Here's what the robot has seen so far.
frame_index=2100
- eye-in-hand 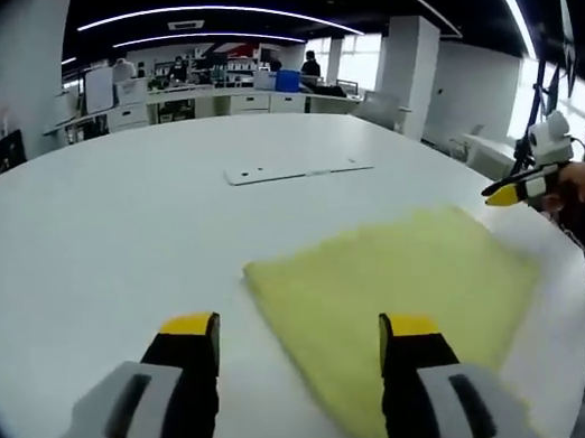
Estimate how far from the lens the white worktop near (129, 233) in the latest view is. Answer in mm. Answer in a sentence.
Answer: From the lens, the white worktop near (129, 233) in the latest view is about 230 mm away.
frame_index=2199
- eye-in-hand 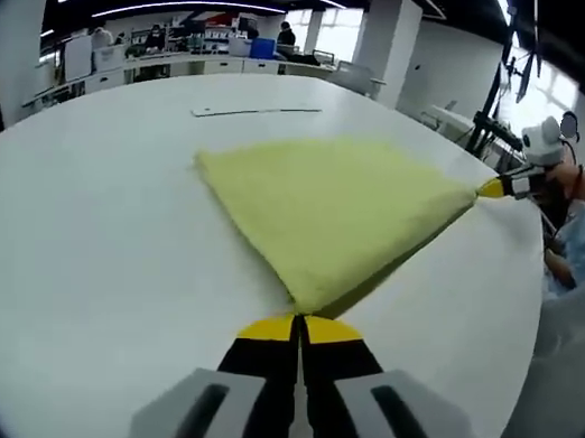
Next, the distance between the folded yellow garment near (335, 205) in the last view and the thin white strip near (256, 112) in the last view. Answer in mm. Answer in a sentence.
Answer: Measured in 3D, the distance from the folded yellow garment near (335, 205) in the last view to the thin white strip near (256, 112) in the last view is 304 mm.
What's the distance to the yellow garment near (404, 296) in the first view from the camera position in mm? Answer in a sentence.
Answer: The z-distance from the camera to the yellow garment near (404, 296) in the first view is 186 mm.
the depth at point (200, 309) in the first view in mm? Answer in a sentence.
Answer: Along the camera's viewing axis, point (200, 309) in the first view is 167 mm out.
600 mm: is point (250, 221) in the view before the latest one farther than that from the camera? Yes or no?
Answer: no
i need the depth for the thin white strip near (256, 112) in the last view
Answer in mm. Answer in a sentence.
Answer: From where the picture was taken, the thin white strip near (256, 112) in the last view is about 422 mm away.
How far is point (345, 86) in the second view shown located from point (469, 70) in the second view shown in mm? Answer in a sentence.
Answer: Point (469, 70) in the second view shown lies at a distance from point (345, 86) in the second view shown of about 3058 mm.
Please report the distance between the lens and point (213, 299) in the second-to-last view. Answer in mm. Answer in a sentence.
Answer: Point (213, 299) in the second-to-last view lies at roughly 177 mm from the camera.
